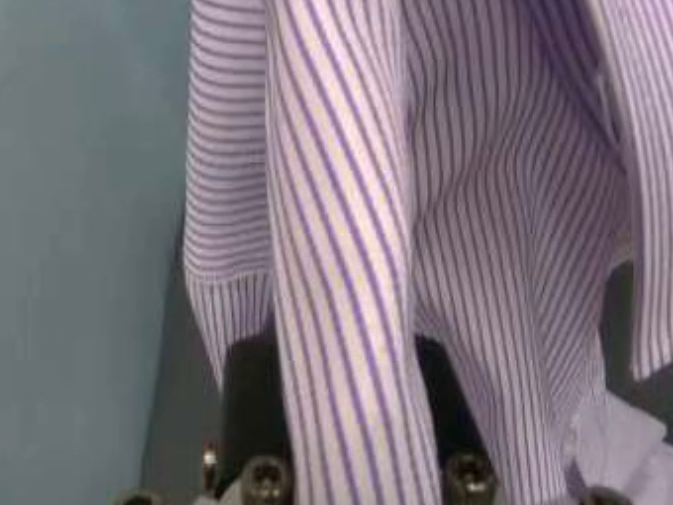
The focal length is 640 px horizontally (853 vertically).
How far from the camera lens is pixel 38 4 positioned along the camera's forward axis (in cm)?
65.7

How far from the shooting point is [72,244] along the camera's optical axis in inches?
26.11

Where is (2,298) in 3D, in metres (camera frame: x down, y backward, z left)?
(0.030, -0.553, 0.305)

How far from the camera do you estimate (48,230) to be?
62.6 centimetres

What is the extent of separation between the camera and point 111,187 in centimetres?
75.0

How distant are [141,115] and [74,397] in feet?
1.055

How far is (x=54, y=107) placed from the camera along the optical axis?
26.00 inches

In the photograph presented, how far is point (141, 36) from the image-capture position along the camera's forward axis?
0.798 m

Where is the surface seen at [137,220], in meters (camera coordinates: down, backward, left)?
(-0.031, -0.799, 0.255)

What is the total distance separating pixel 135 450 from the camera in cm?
72.7

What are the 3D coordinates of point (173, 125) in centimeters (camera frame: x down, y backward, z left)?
(-13.3, -89.3, 23.1)

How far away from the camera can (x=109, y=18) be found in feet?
2.506

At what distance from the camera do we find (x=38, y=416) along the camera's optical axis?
1.892 ft

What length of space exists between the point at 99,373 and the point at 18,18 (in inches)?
11.32
